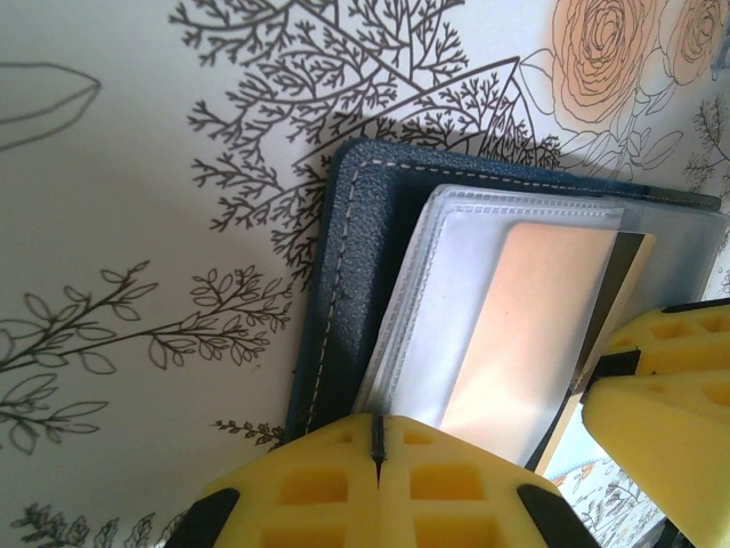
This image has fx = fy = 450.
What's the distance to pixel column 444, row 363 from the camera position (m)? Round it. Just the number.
0.09
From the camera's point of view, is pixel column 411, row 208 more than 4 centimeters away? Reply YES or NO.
YES
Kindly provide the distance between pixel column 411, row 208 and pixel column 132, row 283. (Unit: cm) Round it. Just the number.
4
